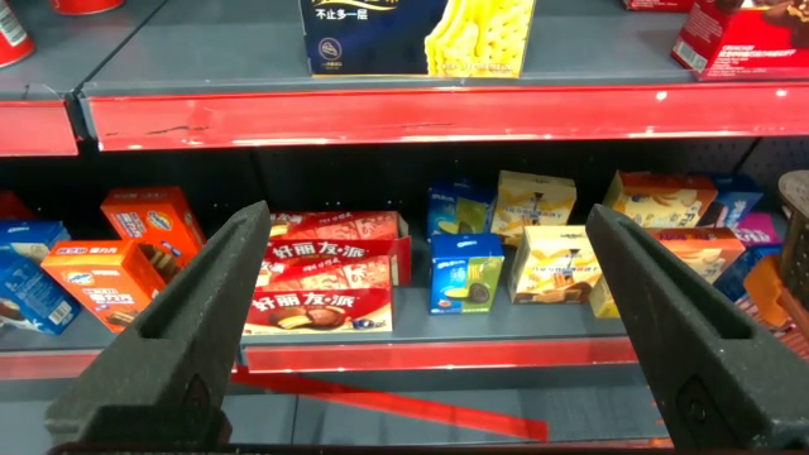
Jaw opening for the blue box seen at (468,253)?
9.7 cm
Let me know the depth of the blue box seen at (468,253).
56.9 cm
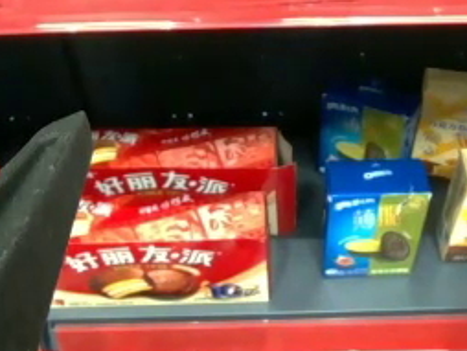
Let me know the depth of the blue box seen at (379,188).
56.9 cm
